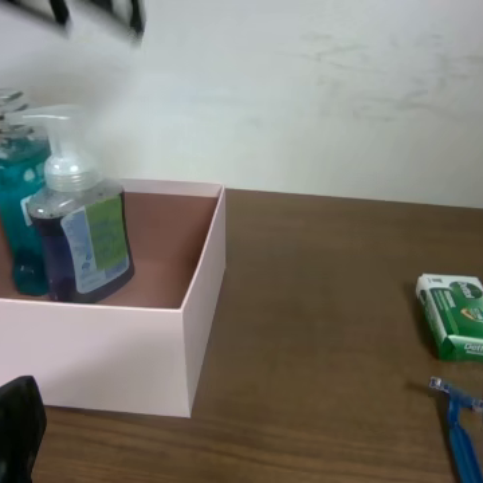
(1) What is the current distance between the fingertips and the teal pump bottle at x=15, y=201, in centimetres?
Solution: 32.5
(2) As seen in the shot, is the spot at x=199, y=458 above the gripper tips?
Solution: no
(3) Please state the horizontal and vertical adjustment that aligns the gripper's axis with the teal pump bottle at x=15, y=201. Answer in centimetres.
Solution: left: 19.3, down: 4.6
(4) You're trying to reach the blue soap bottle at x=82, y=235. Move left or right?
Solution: left
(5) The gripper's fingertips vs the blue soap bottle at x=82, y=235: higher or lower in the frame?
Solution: lower
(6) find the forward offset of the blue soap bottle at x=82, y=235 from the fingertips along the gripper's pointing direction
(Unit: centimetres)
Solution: 24.1
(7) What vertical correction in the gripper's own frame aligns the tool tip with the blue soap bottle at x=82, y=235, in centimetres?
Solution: down: 6.8
